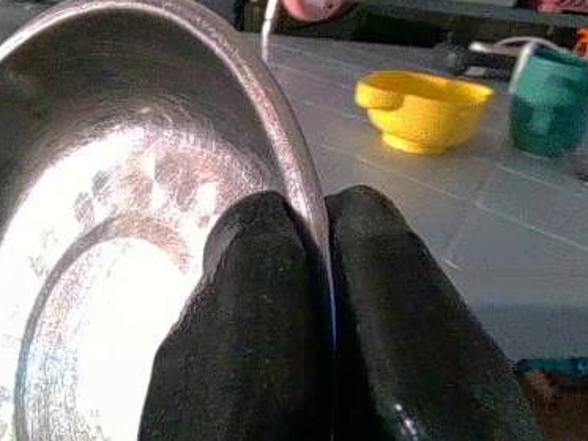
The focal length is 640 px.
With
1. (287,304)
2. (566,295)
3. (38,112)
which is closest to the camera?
(287,304)

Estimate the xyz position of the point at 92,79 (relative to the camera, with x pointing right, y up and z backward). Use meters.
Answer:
(-0.052, 0.036, -0.160)

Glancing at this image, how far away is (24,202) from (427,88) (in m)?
0.51

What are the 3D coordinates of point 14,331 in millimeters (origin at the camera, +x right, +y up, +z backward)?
(-81, -32, -184)

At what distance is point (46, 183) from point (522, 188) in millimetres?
453

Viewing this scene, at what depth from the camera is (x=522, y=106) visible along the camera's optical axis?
24.92 inches

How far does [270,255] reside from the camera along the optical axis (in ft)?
0.24

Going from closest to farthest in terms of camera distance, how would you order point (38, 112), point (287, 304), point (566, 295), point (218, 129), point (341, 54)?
point (287, 304)
point (218, 129)
point (38, 112)
point (566, 295)
point (341, 54)

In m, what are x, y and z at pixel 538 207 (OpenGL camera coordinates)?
(0.192, 0.012, -0.523)

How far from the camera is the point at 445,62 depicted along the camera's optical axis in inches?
36.76

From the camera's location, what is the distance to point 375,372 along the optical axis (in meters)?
0.07

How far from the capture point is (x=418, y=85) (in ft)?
2.07

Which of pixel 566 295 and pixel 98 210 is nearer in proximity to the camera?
pixel 98 210

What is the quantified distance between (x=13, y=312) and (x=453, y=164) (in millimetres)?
455

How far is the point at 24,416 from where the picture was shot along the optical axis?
176mm

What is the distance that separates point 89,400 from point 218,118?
0.08 meters

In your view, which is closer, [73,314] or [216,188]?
[216,188]

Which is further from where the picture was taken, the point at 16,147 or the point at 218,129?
the point at 16,147

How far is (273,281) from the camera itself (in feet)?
0.23

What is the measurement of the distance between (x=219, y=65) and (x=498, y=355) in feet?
0.23

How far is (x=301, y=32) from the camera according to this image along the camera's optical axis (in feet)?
3.60

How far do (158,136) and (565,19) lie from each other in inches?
45.30

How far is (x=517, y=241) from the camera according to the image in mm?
462
